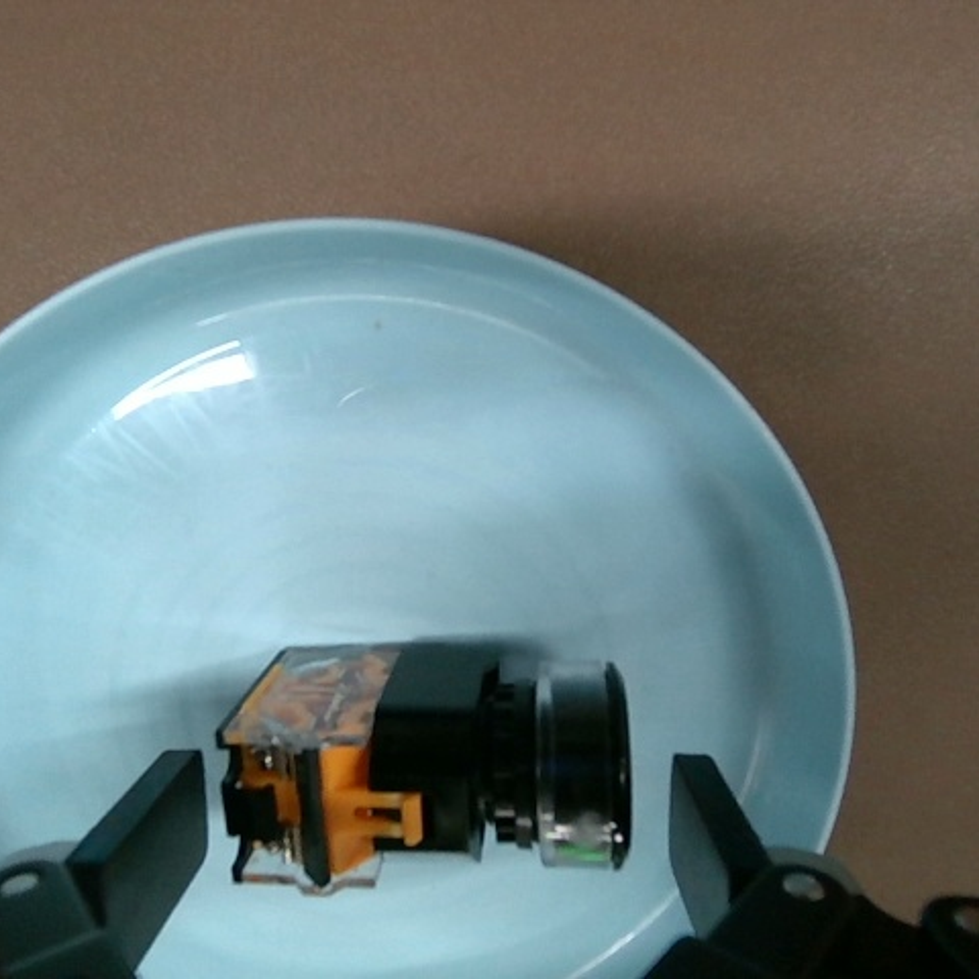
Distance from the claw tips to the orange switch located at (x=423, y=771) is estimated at 0.043 meters.
